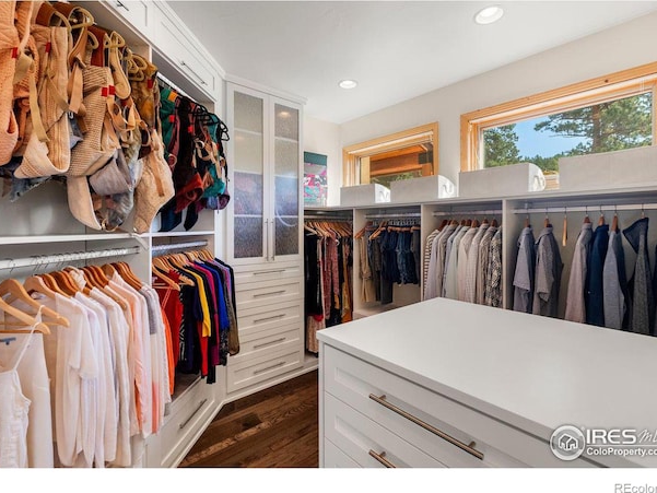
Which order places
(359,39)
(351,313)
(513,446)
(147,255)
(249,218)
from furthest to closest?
(351,313)
(249,218)
(359,39)
(147,255)
(513,446)

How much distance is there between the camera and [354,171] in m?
3.59

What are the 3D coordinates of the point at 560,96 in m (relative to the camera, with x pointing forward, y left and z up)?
(2.04, -1.58, 1.02)

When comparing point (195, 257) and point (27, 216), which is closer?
point (27, 216)

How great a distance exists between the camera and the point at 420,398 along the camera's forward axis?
0.72m

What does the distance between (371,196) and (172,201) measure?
5.34ft

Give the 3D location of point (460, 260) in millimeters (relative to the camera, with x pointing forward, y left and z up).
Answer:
(2077, -913, -98)

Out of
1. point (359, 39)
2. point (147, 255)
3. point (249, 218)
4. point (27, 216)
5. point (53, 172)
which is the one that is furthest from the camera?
point (249, 218)

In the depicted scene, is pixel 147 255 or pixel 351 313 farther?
pixel 351 313

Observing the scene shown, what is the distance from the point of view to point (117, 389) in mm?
1113

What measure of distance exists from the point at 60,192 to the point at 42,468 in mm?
1070

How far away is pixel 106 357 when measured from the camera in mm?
1061

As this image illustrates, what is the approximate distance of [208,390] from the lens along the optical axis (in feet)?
7.18

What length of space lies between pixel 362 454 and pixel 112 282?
114cm

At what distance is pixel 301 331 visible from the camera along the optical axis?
2.80 m

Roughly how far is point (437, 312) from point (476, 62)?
6.49 ft

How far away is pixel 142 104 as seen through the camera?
132 centimetres

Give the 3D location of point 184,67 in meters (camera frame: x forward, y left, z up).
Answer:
(1.81, 0.85, 1.05)

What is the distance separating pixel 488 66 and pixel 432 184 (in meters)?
0.97

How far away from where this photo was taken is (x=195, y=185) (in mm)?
1658

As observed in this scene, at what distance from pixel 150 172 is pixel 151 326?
0.66 metres

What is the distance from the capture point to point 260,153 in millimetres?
2569
